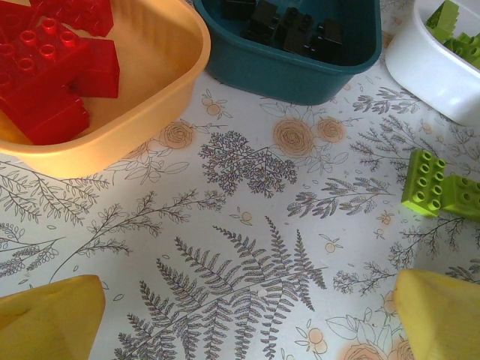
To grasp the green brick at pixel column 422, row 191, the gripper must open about 32 millimeters.
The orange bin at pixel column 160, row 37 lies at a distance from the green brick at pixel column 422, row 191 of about 275 millimeters.
